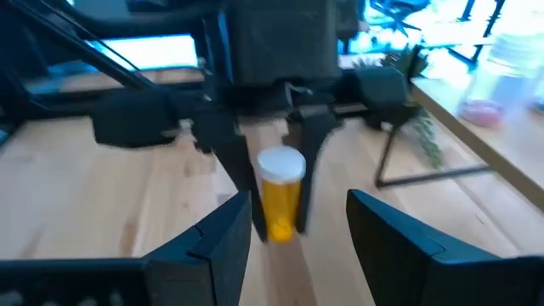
How broad is the orange medicine bottle, in centimeters? Answer in JSON.

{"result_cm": 2.4}

Could you estimate how far the orange medicine bottle is from the camera, in centimeters? Answer in JSON.

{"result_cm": 16.1}

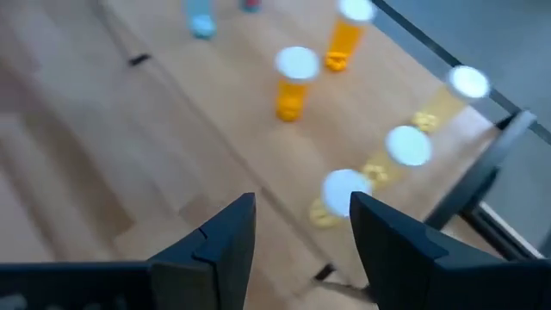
How broad is the white cap at (408, 142), in centimeters? Answer in JSON.

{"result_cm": 2.7}

Could you estimate how far the white cap at (408, 142) is from the camera, in centimeters? Answer in JSON.

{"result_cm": 16.7}

